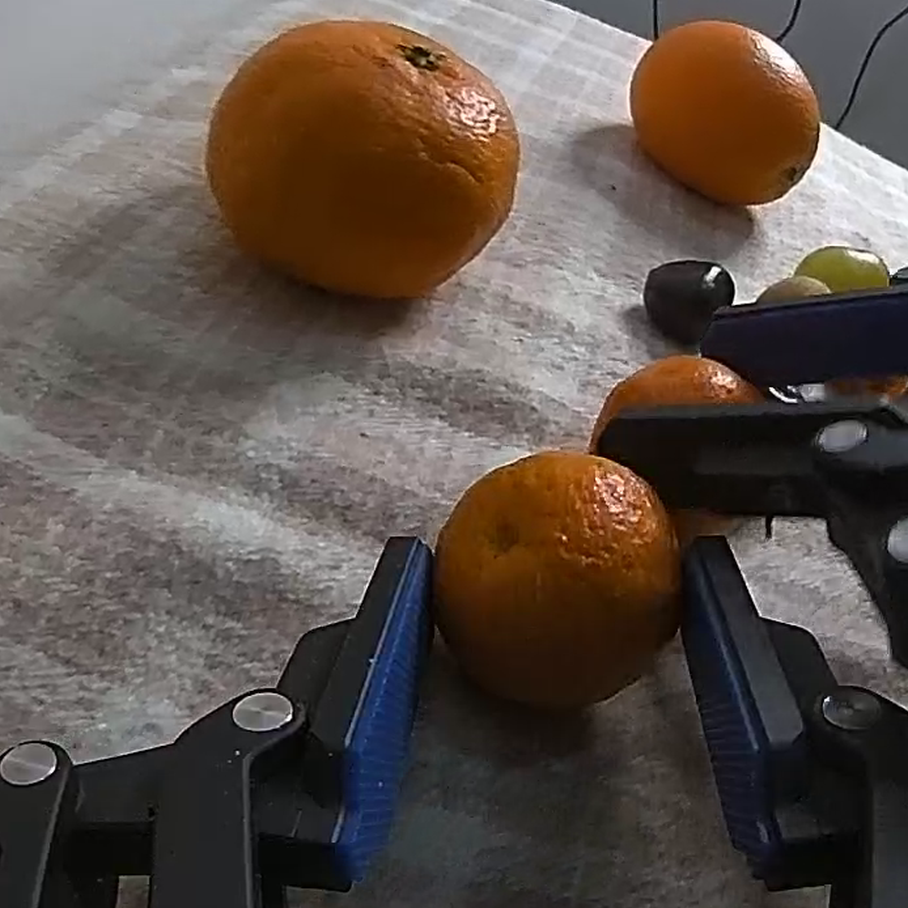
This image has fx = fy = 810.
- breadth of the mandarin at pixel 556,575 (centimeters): 3.7
